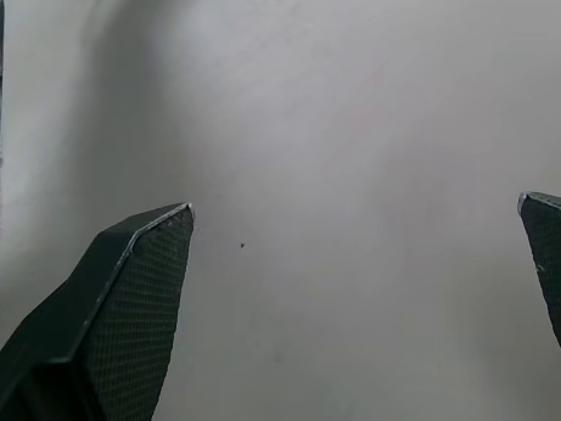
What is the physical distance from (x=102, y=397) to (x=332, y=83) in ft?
0.60

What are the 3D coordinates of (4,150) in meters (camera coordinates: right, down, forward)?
(-0.209, -0.046, 0.374)

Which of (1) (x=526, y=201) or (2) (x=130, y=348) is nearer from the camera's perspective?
(2) (x=130, y=348)

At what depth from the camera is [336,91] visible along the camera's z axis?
0.21 m

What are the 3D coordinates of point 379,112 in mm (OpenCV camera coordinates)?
(41, -41, 194)

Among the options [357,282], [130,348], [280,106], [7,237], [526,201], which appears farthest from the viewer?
[7,237]

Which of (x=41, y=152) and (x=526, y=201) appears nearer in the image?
(x=526, y=201)

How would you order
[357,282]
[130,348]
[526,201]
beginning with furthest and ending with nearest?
[357,282], [526,201], [130,348]

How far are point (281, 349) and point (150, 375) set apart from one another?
87 millimetres

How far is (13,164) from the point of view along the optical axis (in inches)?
13.83

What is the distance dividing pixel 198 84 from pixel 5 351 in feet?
0.79

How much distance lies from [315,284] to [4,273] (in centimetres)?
19.8

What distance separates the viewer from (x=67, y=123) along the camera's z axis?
1.128 ft

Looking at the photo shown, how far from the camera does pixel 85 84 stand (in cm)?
36.4

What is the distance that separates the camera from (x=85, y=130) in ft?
1.06

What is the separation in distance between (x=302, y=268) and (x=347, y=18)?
0.467 feet

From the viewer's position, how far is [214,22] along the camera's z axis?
1.038 ft

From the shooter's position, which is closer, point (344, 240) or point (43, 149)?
point (344, 240)

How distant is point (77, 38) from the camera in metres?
0.43

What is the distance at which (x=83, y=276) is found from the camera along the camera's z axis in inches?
2.72

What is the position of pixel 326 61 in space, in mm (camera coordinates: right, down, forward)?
(23, -73, 231)

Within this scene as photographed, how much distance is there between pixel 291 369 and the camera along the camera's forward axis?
0.511ft
